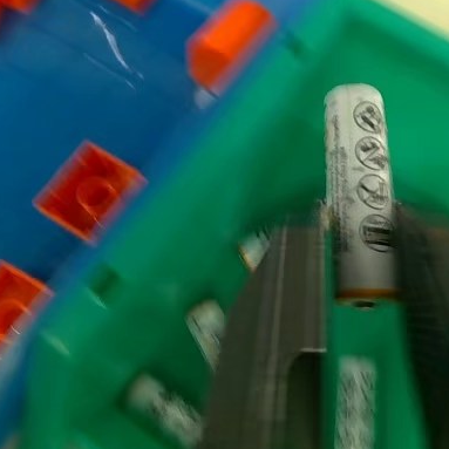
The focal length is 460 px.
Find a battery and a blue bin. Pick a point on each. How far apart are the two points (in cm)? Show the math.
Battery: at (358, 161), depth ≈ 10.5 cm
Blue bin: at (76, 72), depth ≈ 21.8 cm
Offset in the image plane ≈ 12.6 cm
Depth offset = 21.8 - 10.5 = 11.3 cm
Straight-line distance = √(offset in the image plane² + depth offset²) = √(12.6² + 11.3²) = 16.9 cm
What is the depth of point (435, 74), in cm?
15.0
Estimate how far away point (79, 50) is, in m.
0.222
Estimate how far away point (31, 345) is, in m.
0.111
